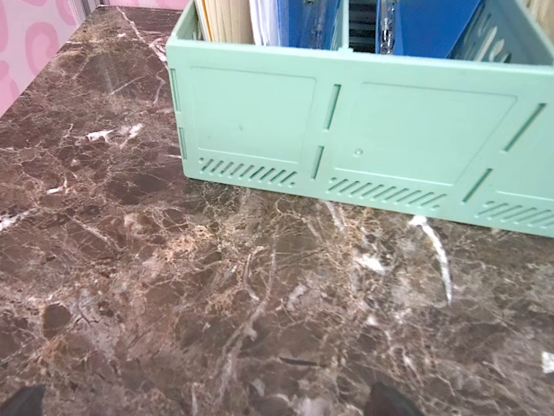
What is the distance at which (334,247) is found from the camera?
207 millimetres

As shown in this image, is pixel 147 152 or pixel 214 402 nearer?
pixel 214 402

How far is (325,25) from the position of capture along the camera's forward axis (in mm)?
213

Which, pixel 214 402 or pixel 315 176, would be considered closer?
pixel 214 402

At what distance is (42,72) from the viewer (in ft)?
0.950

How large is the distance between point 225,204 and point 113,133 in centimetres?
11.1

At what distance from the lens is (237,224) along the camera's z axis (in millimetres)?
209

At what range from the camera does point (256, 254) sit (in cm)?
19.9

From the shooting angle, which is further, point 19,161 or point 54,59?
point 54,59

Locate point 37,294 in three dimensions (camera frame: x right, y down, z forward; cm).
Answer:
(-13.5, 4.6, 16.7)

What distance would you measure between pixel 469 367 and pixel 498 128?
0.336 ft

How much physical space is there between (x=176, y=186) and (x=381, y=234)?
0.425 feet

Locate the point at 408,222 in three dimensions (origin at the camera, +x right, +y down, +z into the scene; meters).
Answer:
(0.074, 0.008, 0.223)

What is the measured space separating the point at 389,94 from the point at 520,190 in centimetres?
8.8

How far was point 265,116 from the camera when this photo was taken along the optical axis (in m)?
0.182

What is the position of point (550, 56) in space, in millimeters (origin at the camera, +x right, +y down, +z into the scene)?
(110, -59, 170)

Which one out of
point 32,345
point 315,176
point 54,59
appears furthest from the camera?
point 54,59

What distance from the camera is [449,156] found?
0.624 ft

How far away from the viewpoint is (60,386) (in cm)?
14.4

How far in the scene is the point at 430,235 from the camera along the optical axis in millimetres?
219

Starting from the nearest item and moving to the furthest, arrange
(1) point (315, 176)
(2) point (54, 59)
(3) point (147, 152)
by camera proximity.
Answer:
(1) point (315, 176) → (3) point (147, 152) → (2) point (54, 59)

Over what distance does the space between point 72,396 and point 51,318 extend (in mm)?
41

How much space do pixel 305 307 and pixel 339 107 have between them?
96mm
